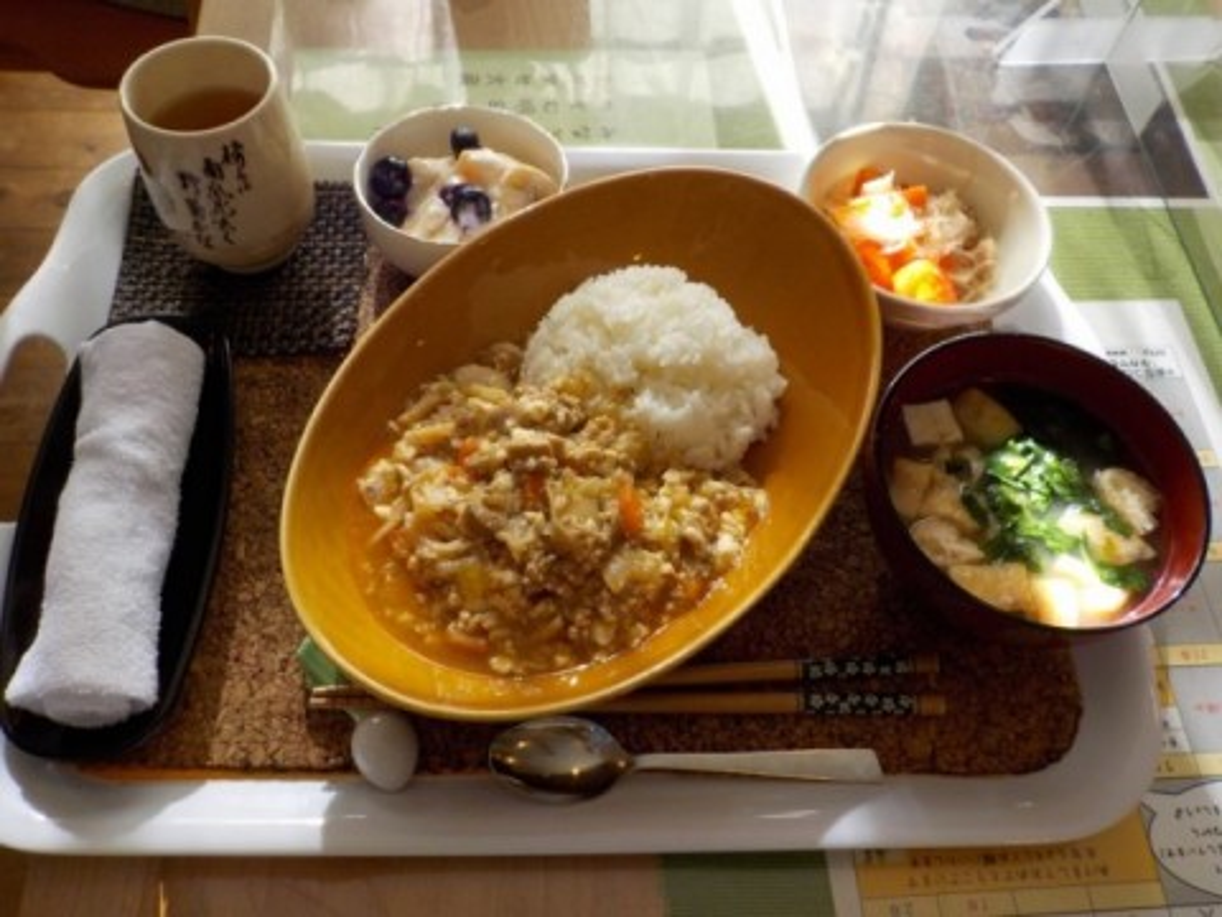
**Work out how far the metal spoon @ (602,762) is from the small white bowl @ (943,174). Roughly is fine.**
296 millimeters

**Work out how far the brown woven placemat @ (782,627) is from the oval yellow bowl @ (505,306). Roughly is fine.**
165 millimeters

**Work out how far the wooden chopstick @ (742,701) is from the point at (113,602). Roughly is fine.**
211 millimeters

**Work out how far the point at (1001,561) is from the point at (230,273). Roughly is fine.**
324 millimeters

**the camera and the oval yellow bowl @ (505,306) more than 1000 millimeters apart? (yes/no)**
no

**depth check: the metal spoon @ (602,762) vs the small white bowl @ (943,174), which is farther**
the small white bowl

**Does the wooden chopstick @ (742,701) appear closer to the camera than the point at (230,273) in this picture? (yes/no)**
yes

